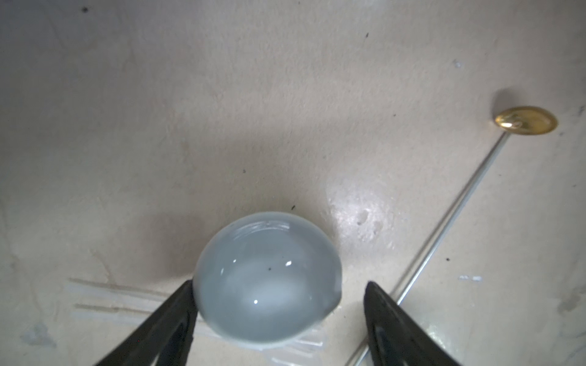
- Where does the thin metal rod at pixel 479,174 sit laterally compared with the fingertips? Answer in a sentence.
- The side offset from the fingertips to the thin metal rod at pixel 479,174 works out to 0.109 metres right.
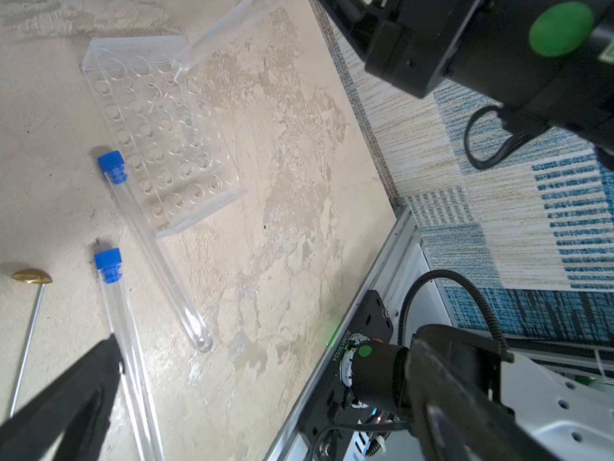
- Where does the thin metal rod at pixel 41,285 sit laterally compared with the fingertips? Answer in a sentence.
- The side offset from the fingertips to the thin metal rod at pixel 41,285 works out to 0.134 metres left.
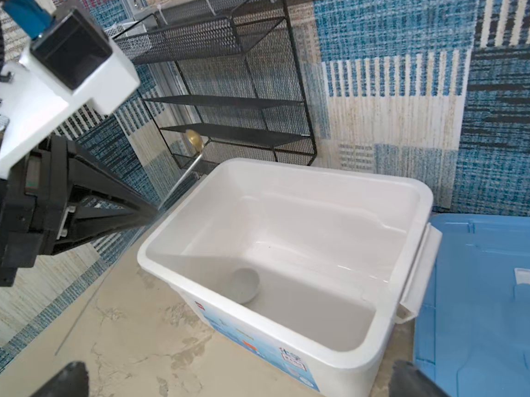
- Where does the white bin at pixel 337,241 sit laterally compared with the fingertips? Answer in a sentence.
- The side offset from the fingertips to the white bin at pixel 337,241 works out to 0.161 metres right.
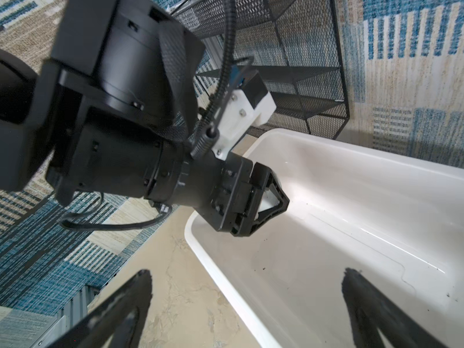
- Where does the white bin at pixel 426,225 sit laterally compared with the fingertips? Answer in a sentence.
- The side offset from the fingertips to the white bin at pixel 426,225 works out to 0.229 metres right.
